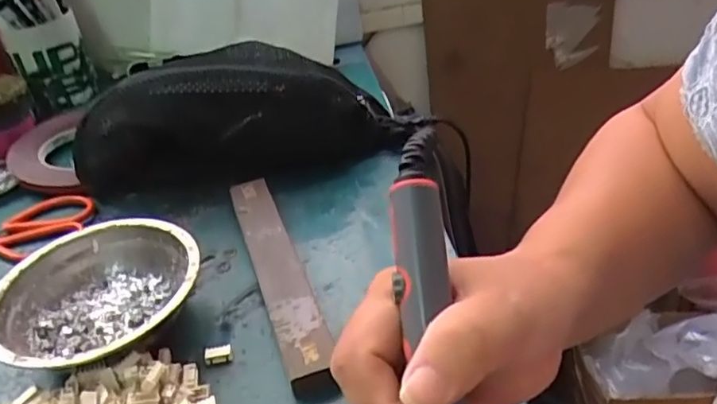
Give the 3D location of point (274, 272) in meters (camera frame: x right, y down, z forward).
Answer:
(-0.056, 0.047, 0.404)

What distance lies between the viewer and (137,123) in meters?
0.491

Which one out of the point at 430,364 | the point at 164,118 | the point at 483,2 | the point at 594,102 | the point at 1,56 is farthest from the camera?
the point at 594,102

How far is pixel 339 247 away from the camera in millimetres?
443

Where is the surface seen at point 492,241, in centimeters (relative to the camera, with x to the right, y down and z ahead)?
(18.9, 5.6, 86.0)

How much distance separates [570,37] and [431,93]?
0.602 feet

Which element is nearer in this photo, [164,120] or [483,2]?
[164,120]

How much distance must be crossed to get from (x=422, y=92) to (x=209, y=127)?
1.240ft

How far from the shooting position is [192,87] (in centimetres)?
47.7

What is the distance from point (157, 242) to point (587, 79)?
601 mm

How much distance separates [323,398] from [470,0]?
0.531 m

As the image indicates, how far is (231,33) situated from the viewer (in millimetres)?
812

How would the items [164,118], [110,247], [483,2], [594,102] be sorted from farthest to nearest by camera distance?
1. [594,102]
2. [483,2]
3. [164,118]
4. [110,247]

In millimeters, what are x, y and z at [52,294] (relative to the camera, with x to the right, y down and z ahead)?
(-206, 62, 406)

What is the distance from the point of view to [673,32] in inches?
30.69

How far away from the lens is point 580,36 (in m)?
0.752

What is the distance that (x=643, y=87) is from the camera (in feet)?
2.669

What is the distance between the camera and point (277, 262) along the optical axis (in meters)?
0.411

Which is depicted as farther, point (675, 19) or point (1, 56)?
point (675, 19)

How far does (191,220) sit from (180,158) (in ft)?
0.201

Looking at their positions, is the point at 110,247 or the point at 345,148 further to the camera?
the point at 345,148

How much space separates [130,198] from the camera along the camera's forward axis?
1.710 ft

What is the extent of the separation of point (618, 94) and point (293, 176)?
51.3 cm
